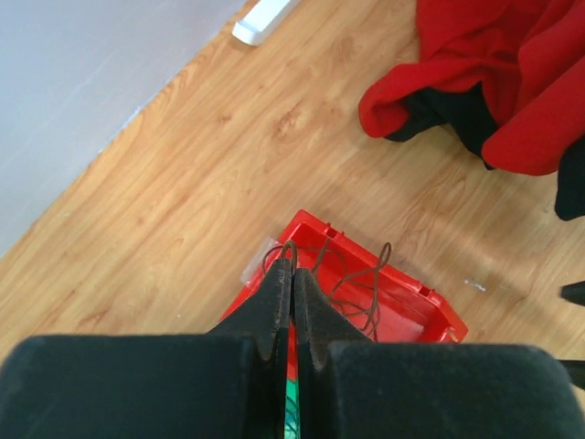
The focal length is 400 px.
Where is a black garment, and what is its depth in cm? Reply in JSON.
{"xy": [437, 107], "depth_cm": 37.3}
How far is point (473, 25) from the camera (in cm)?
39.7
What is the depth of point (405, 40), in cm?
45.9
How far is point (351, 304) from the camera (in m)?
0.390
